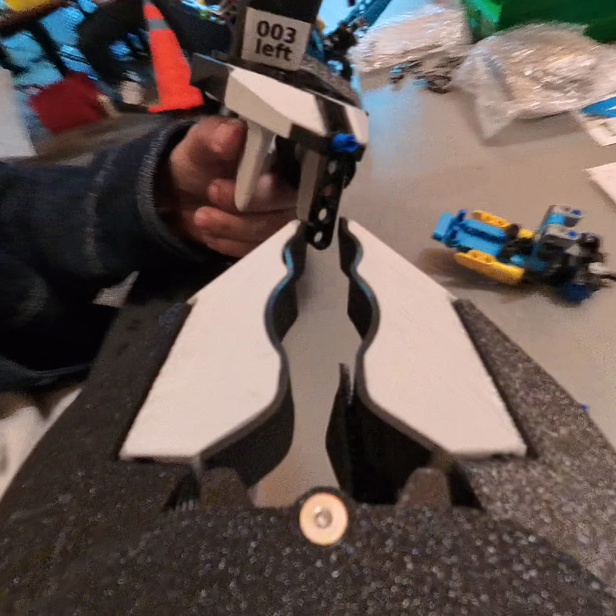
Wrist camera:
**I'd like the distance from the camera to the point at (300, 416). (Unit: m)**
0.234

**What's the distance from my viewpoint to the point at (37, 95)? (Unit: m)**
2.636

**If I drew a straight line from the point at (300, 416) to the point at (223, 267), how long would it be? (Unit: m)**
0.129

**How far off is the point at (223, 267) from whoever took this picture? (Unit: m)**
0.303

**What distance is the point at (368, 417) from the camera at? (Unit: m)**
0.073

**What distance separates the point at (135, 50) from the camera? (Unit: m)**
3.030

